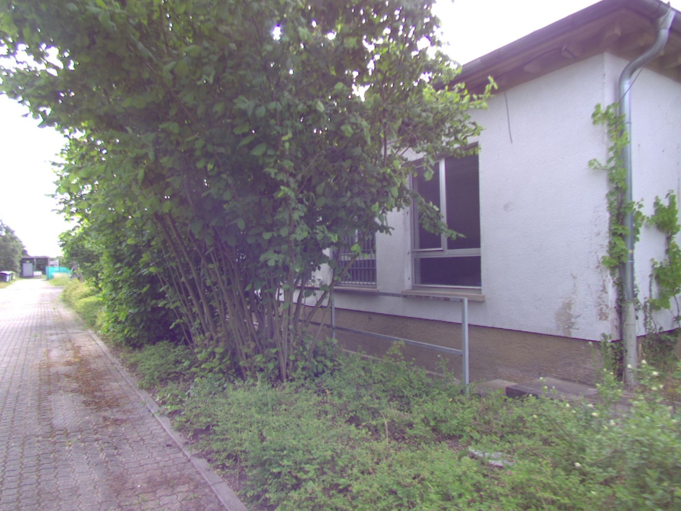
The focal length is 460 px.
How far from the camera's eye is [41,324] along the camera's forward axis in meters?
13.0

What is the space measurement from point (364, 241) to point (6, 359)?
687 centimetres

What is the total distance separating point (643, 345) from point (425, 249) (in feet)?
11.4

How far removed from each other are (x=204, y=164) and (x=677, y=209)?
5.72 metres

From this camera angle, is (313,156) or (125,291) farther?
(125,291)

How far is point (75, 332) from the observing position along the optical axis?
11.2m

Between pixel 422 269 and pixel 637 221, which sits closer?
pixel 637 221

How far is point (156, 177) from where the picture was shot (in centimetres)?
358

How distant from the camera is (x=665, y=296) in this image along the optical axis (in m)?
6.16

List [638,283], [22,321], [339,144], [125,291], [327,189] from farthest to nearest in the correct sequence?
[22,321] → [125,291] → [638,283] → [327,189] → [339,144]

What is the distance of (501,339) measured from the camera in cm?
679

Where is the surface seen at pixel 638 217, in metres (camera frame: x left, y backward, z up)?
(-3.40, -5.57, 0.42)

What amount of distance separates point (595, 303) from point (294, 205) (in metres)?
3.79

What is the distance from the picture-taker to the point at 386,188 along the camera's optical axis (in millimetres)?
4385

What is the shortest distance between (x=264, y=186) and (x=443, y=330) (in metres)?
4.52

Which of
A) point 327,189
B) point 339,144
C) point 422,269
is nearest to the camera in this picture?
point 339,144

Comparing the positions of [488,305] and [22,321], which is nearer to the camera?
[488,305]

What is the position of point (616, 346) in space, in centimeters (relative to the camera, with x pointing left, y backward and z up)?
(-316, -557, -102)

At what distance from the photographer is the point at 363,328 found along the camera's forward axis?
9.50 metres

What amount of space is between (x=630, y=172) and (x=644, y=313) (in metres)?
1.57

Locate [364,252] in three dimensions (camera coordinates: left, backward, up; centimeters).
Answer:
(-22, -460, 3)

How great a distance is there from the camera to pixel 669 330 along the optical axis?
18.2 ft

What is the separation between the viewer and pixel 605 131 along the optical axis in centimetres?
567
